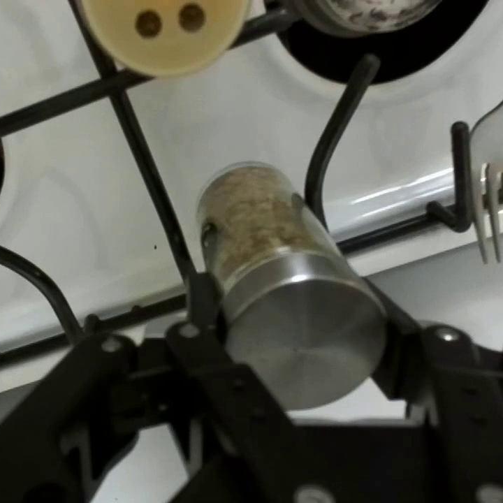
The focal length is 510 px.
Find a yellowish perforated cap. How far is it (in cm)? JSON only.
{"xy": [165, 37], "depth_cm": 12.1}
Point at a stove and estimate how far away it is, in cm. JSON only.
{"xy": [224, 116], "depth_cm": 23.3}
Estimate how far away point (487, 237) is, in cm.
21.9
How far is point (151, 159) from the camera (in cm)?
19.8
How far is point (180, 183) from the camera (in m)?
0.25
